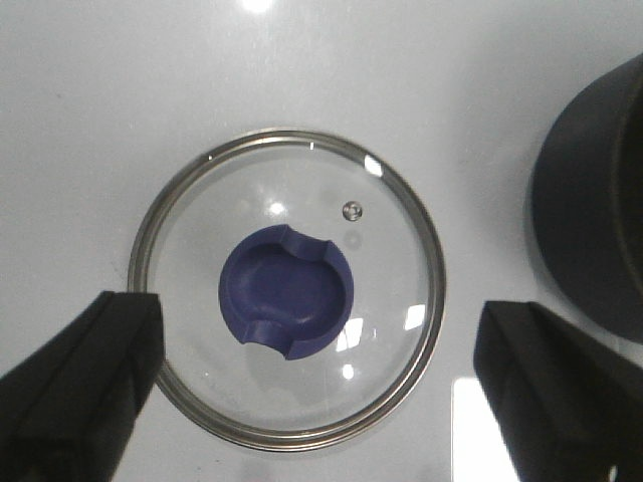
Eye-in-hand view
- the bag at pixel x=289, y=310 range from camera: Not in the image.
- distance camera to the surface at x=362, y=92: 28.8 centimetres.
